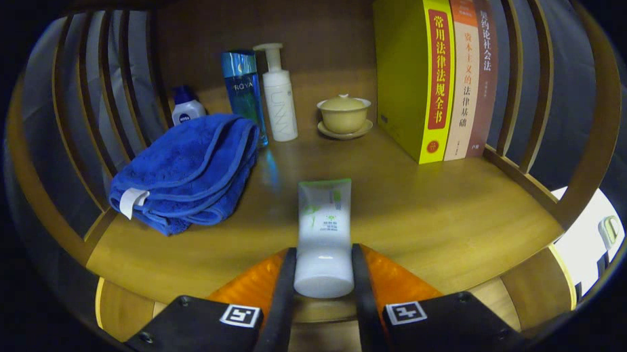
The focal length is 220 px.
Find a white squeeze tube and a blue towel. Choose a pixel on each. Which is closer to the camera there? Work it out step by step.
White squeeze tube: pixel (322, 268), depth ≈ 10.9 cm
Blue towel: pixel (196, 163), depth ≈ 20.0 cm
Comparison: 10.9 < 20.0
Closer to the camera: white squeeze tube
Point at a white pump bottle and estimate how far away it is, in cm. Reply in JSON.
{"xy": [274, 78], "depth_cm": 31.5}
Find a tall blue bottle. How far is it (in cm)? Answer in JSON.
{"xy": [238, 59], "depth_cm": 26.8}
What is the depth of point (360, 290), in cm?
8.7
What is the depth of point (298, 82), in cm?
36.7
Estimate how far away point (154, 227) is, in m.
0.184
